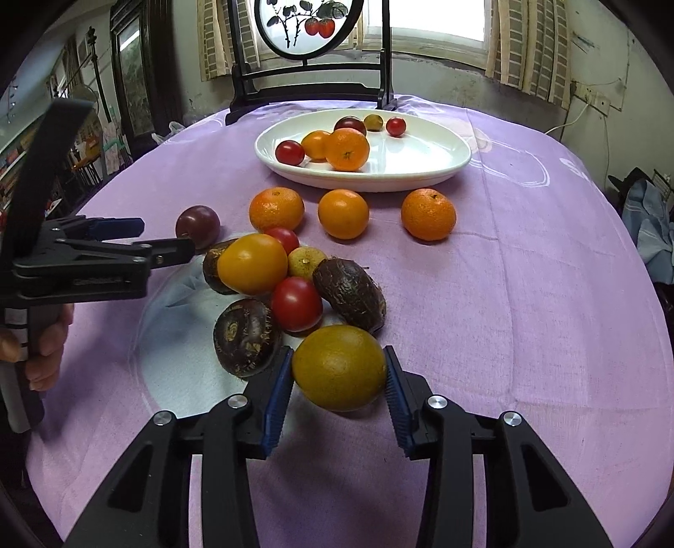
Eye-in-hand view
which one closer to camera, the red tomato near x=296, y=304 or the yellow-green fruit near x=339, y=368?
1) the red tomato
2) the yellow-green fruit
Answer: 2) the yellow-green fruit
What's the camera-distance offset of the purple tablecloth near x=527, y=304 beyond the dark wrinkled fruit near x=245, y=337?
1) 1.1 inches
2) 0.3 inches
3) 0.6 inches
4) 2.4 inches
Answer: 1) 1.1 inches
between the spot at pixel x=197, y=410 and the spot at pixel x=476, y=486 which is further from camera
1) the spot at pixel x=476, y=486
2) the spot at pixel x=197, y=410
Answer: 2) the spot at pixel x=197, y=410
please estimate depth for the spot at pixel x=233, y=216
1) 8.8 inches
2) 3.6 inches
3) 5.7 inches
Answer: 1) 8.8 inches
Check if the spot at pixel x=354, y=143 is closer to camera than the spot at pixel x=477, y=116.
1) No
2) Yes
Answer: 2) Yes
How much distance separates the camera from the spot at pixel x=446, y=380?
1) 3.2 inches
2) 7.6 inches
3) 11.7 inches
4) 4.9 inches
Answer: 4) 4.9 inches
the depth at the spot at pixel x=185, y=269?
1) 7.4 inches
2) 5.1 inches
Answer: 1) 7.4 inches
